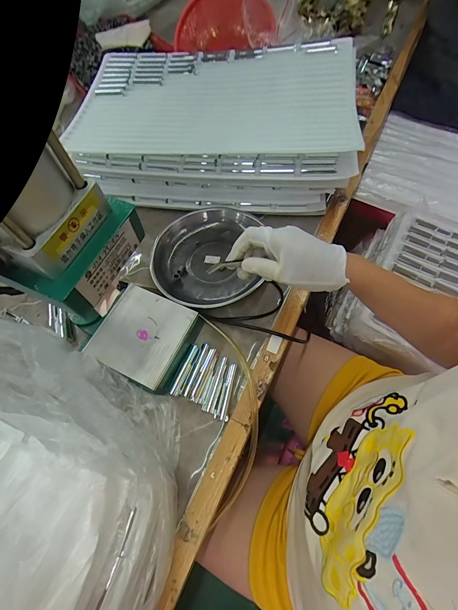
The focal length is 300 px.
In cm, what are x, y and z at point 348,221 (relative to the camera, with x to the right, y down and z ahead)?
(34.6, -24.3, 86.8)

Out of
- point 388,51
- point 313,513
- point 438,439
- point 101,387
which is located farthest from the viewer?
point 388,51

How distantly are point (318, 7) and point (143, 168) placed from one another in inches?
37.79

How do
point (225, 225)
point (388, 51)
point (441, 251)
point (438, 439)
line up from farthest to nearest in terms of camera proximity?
1. point (388, 51)
2. point (441, 251)
3. point (225, 225)
4. point (438, 439)

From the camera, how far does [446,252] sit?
0.611m

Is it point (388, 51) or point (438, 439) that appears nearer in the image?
point (438, 439)

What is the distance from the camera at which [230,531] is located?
0.473 meters

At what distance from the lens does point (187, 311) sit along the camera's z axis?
1.413 feet

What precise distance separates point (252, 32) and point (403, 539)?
919 mm

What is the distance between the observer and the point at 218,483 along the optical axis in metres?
0.356

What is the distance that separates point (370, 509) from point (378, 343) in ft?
1.120

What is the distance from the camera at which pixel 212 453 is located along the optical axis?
0.392 m

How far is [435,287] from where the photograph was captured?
57.6 cm

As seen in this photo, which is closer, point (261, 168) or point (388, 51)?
point (261, 168)

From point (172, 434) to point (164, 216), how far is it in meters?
0.396

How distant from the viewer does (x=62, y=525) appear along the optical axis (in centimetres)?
24.1

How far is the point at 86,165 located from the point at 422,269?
0.665m

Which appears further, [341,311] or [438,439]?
[341,311]

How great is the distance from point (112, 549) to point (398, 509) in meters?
0.245

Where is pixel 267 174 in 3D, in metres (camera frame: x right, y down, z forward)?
(0.061, -0.212, 0.483)

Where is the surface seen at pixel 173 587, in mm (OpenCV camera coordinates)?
(-59, 298, 314)

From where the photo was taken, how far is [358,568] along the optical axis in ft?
0.765

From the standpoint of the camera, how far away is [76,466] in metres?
0.259
